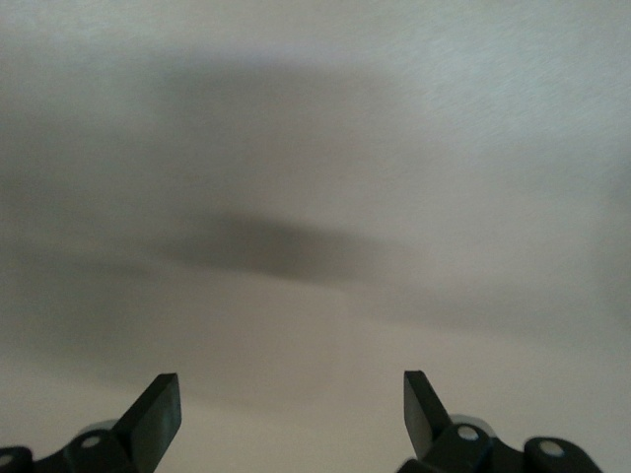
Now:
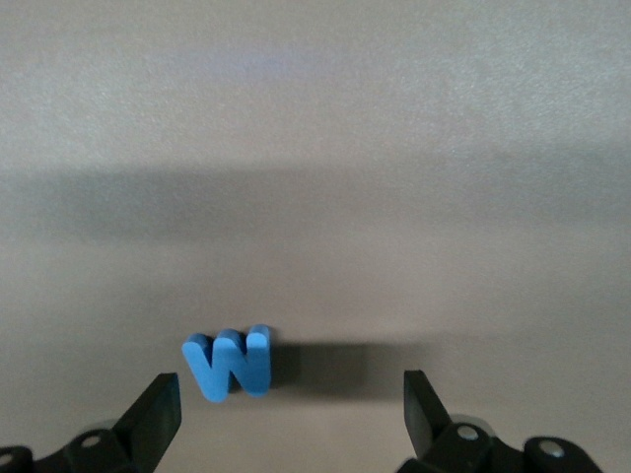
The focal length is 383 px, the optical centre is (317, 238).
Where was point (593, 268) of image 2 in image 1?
[108, 268]
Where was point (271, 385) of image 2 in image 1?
out of view
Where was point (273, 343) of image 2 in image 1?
out of view
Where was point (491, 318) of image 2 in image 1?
[57, 284]
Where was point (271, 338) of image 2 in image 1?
out of view
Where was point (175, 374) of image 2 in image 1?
on the gripper
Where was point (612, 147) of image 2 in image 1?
[106, 202]
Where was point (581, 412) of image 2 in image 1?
[116, 346]
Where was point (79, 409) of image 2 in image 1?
out of view
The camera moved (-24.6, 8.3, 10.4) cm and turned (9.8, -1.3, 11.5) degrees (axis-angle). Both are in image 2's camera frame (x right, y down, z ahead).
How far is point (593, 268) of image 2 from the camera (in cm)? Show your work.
In image 1: (108, 268)
Lens distortion: small
With the camera's turn undone = (108, 268) rotated by (-9.8, 1.3, -11.5) degrees = (128, 376)
Disparity in x = 128 - 593 = -465 px
Pixels from centre = 128 - 317 = -189 px
Depth = (focal length * move right - pixels from centre * move ahead) / disparity = (383 * (-24.6) - (-189) * 10.4) / (-465) = (-9421.8 - (-1965.6)) / (-465) = -7456.2 / (-465) = 16.0 cm
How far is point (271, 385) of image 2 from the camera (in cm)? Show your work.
In image 1: out of view, so can't triangulate
Estimated depth ≈ 17.9 cm
